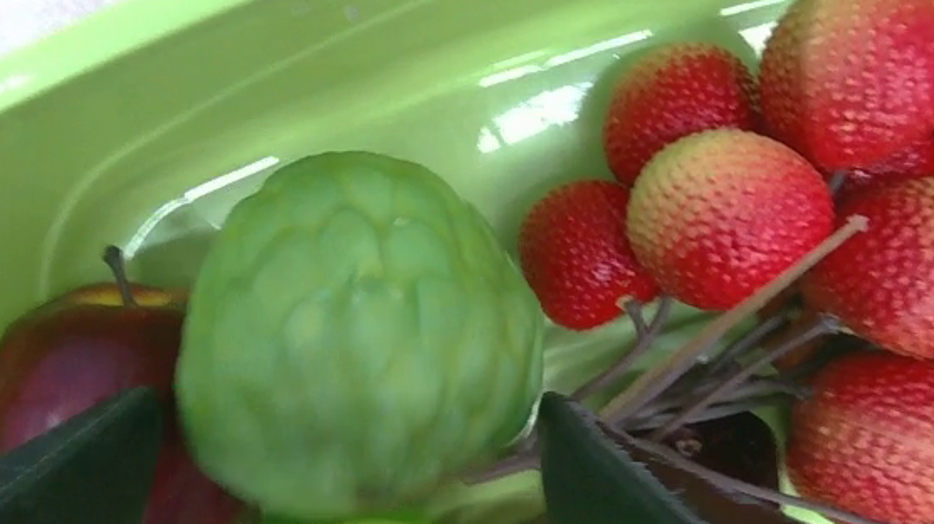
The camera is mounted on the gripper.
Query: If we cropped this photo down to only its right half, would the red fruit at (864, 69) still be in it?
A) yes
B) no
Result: A
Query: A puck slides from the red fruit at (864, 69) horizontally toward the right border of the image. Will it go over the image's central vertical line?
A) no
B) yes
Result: A
